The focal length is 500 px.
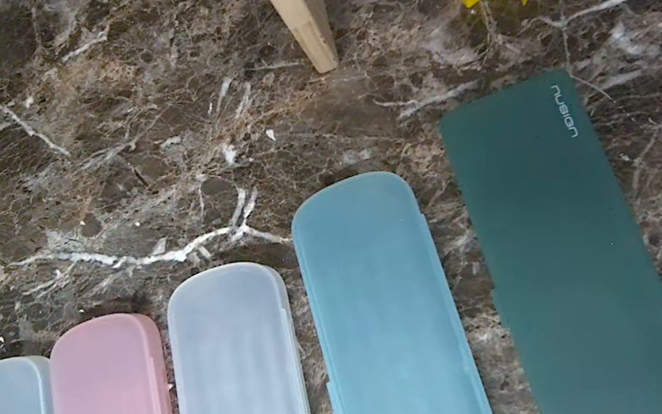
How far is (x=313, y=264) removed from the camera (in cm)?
28.9

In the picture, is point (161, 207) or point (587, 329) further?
point (161, 207)

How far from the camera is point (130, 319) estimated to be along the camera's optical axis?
316mm

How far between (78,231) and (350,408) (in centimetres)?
22.3

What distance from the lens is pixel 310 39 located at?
27.6 centimetres

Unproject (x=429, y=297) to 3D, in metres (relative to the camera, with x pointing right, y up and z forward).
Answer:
(0.052, -0.045, 0.271)

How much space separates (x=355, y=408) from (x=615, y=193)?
166 mm

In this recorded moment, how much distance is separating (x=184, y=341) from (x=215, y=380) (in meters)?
0.030

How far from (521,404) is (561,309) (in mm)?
54

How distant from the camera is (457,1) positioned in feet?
0.995

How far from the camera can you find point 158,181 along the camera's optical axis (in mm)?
340

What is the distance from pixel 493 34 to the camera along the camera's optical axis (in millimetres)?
295

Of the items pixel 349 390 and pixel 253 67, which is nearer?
pixel 349 390

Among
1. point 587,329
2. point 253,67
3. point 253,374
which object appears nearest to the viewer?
point 587,329

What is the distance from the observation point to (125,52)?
1.193ft

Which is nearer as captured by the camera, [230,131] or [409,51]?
[409,51]

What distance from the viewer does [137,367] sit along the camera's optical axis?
12.15 inches

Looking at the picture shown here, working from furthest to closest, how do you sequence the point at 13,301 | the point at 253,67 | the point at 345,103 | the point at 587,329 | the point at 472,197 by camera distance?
the point at 13,301, the point at 253,67, the point at 345,103, the point at 472,197, the point at 587,329

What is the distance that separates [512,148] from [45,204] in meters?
0.324

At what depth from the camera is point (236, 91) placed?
1.097 ft

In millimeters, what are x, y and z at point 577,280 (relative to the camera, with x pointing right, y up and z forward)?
(117, -32, 245)

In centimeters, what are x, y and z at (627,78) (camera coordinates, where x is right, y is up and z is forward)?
(15.9, 6.5, 27.4)

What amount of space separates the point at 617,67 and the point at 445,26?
9.6cm
